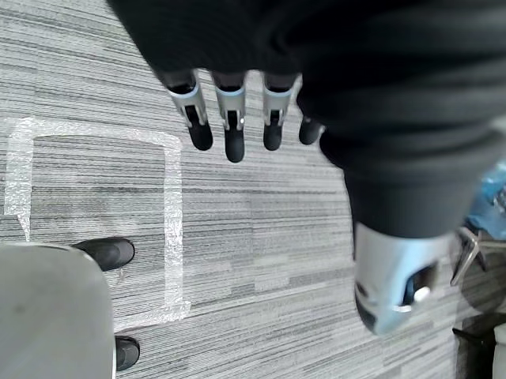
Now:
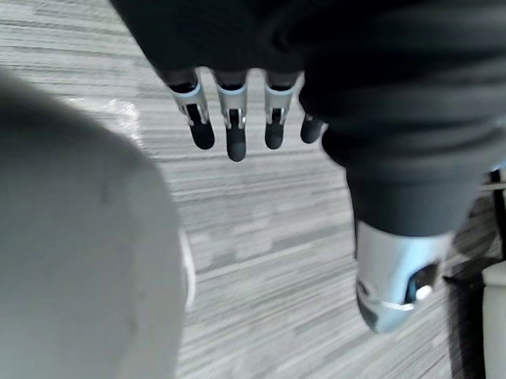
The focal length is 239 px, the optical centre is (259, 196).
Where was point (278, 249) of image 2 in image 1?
[295, 285]
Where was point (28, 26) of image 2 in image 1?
[99, 63]
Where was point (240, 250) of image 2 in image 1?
[259, 283]
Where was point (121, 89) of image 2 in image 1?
[172, 125]
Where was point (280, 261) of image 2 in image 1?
[295, 297]
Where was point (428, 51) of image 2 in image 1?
on the gripper
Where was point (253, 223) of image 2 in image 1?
[273, 257]
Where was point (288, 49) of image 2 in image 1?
on the gripper
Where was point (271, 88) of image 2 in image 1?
on the gripper
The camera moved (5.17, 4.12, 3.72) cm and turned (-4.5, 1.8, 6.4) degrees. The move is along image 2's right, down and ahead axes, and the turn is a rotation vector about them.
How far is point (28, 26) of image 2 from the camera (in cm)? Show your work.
Match in image 1: (99, 63)
Lens distortion: too large to triangulate
Estimated depth ~ 45.4 cm
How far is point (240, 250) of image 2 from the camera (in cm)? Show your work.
Match in image 1: (259, 283)
Lens distortion: small
Corrected for the turn = (259, 283) rotated by (4.5, -1.8, -6.4) degrees = (260, 262)
Disparity in x = 260 - 240 = 20 px
Pixels from centre = 260 - 259 = 1 px
Depth = (focal length * move right - pixels from centre * move ahead) / disparity = (239 * 5.17 - 1 * 3.72) / 20 = (1235.63 - 3.72) / 20 = 1231.91 / 20 = 61.6 cm
